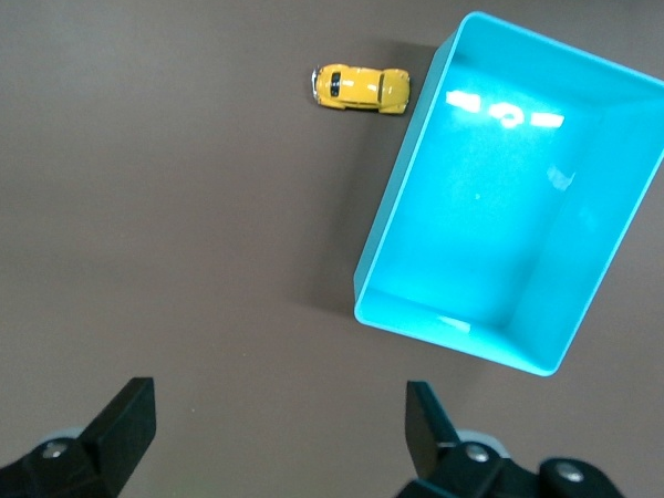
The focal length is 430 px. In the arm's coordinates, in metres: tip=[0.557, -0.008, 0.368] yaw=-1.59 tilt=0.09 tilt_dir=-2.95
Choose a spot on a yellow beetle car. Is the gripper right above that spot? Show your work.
Yellow beetle car: pixel (361, 90)
Spot straight below the gripper: (294, 222)
Error right in the picture ~ 0.076 m
Error up in the picture ~ 0.151 m
Picture right, in the arm's axes = (cos(yaw), sin(yaw)) = (cos(-1.59), sin(-1.59)) = (-0.019, -1.000)
Picture up, in the arm's axes = (-sin(yaw), cos(yaw)) = (1.000, -0.019)
Move = error right * picture right + error up * picture up = 0.076 * (-0.019, -1.000) + 0.151 * (1.000, -0.019) = (0.150, -0.079) m
Target = tip + move = (0.557, -0.008) + (0.150, -0.079) = (0.707, -0.087) m
Distance to move = sqrt(0.150**2 + (-0.079)**2) = 0.170 m
Lined up (within 0.02 m)? 0.170 >= 0.02, so no
